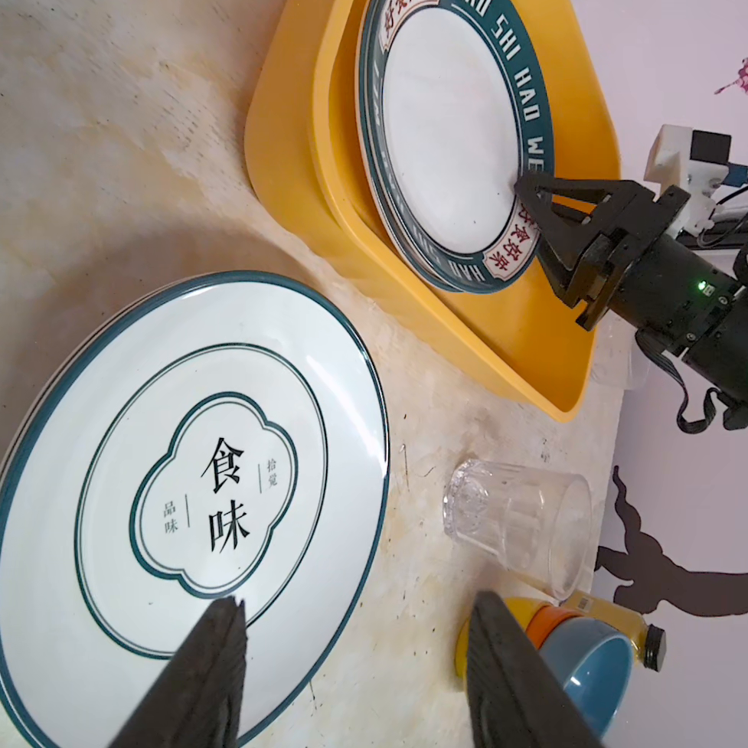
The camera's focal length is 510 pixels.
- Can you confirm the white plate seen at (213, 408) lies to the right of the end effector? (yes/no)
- No.
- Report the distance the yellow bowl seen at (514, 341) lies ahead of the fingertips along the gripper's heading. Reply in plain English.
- Measured along the approach axis, the fingertips are short of the yellow bowl seen at (514, 341) by 35.4 centimeters.
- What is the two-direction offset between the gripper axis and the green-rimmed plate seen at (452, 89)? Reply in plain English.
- In its own frame, the gripper should go toward the green-rimmed plate seen at (452, 89) by 7.2 centimeters right and 7.1 centimeters up.
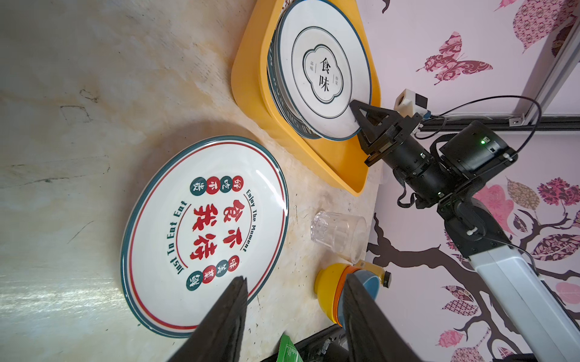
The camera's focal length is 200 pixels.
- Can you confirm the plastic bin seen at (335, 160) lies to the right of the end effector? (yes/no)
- Yes.
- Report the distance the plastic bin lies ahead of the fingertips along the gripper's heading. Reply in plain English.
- Measured along the approach axis, the fingertips are short of the plastic bin by 36.6 centimeters.
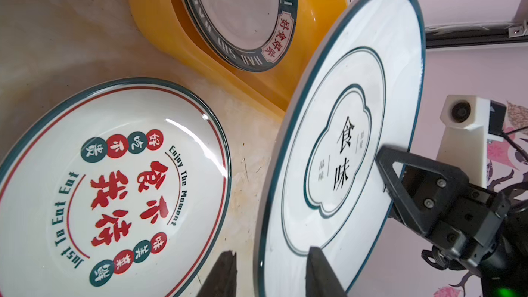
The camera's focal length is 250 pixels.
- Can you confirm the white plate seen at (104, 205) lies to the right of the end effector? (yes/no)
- No.
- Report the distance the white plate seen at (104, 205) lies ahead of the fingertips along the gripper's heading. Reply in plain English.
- Measured along the approach axis, the fingertips are short of the white plate seen at (104, 205) by 9.1 centimeters.
